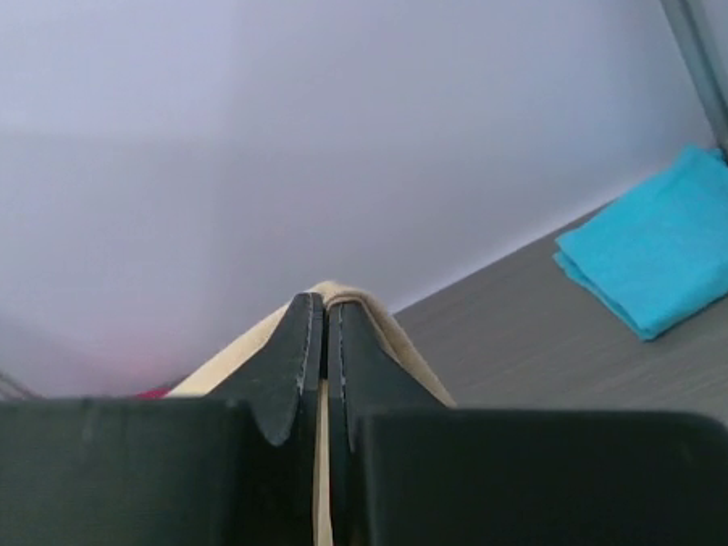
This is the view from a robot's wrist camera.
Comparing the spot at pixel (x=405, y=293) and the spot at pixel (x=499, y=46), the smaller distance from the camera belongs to the spot at pixel (x=499, y=46).
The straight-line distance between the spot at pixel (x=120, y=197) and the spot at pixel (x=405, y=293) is 45.6 cm.
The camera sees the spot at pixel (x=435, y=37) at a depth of 75.8 cm.
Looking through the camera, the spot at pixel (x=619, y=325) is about 76.4 cm away.
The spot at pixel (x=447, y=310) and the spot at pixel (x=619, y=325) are 26.0 cm apart.
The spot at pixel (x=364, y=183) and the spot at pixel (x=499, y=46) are 25.4 cm apart.
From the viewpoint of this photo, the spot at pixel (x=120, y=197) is 88.2 cm away.
